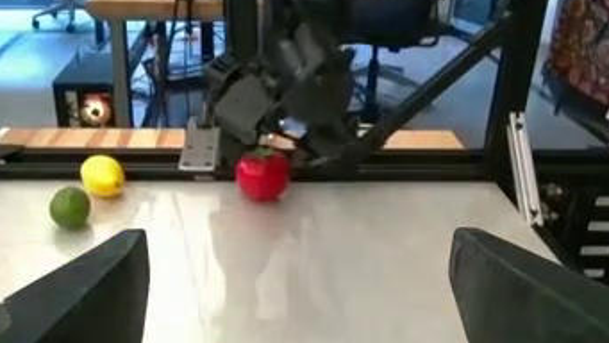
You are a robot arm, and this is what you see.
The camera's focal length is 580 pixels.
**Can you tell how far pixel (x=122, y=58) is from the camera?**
2.06 metres

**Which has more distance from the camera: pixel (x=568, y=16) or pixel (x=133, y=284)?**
Pixel (x=568, y=16)

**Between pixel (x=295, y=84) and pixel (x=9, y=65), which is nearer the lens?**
Pixel (x=295, y=84)

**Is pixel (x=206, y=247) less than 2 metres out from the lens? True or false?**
True

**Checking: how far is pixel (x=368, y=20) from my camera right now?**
2.53 metres

